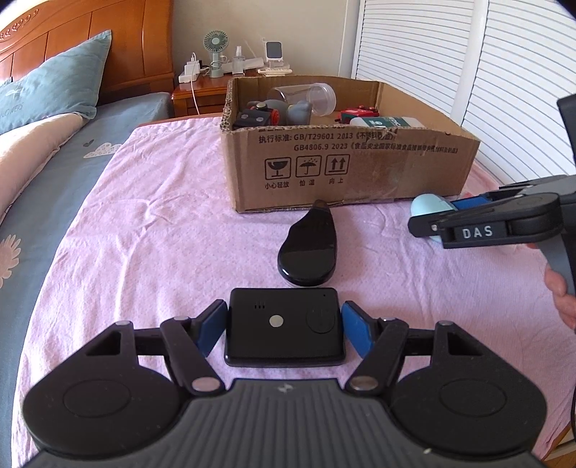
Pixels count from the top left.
The distance between the lens and the spot at pixel (475, 307) is sixteen centimetres.
The camera sees the spot at pixel (297, 336) at a depth of fourteen centimetres.
The range from the camera to the spot at pixel (184, 245) is twenty centimetres.
Judging by eye, the spot at pixel (275, 229) is twenty-one centimetres from the camera.
The spot at pixel (433, 159) sits twenty-one centimetres from the camera.
The camera is separated from the spot at pixel (336, 161) by twenty centimetres.
The real-world distance between the spot at pixel (433, 159) and the spot at pixel (297, 336) is approximately twenty centimetres.
